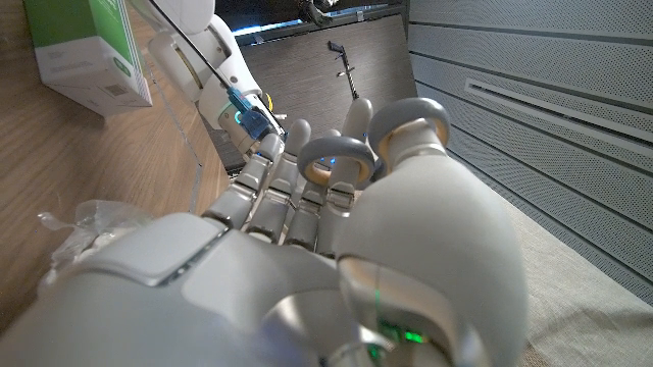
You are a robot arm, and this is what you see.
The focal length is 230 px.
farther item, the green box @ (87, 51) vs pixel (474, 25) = pixel (474, 25)
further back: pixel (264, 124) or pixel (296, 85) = pixel (296, 85)
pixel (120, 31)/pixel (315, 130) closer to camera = pixel (120, 31)
